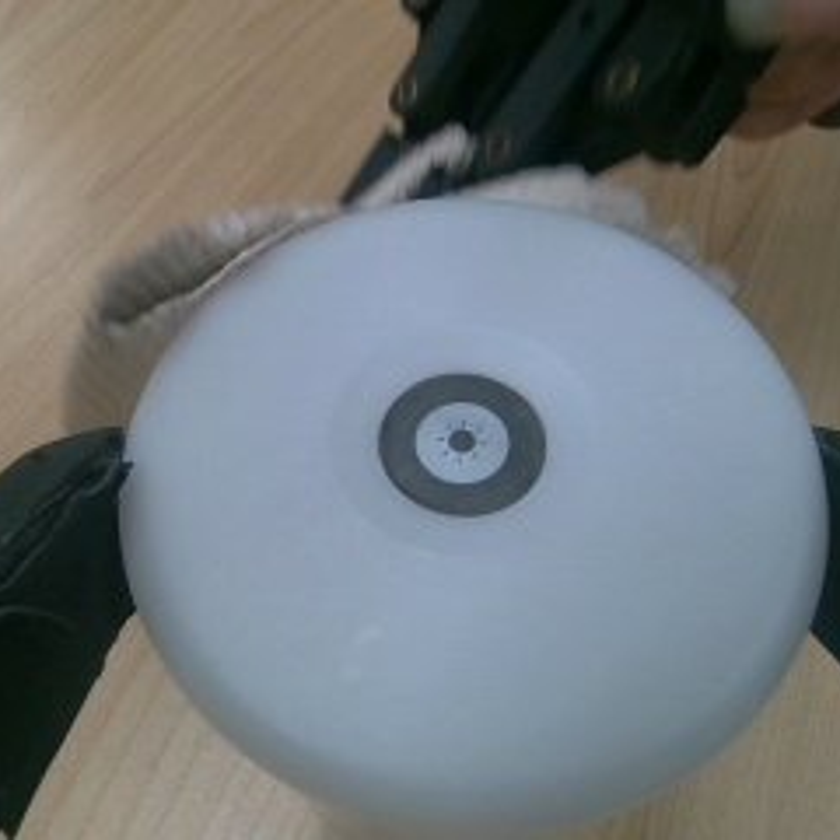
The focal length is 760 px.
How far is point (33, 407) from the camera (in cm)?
24.1
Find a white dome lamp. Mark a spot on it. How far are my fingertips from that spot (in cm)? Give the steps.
Where the fingertips would meet: at (439, 470), depth ≈ 11.4 cm
White dome lamp: at (474, 505), depth ≈ 7.4 cm
Forward = object depth − fingertip depth = 7.4 − 11.4 = -4.0 cm
Right of the fingertips ≈ 0.0 cm
Down from the fingertips ≈ 0.1 cm
Total distance = √(forward² + right² + down²) = √((-4.0)² + 0.0² + 0.1²) = 4.0 cm
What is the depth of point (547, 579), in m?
0.071
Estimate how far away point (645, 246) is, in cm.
8.9
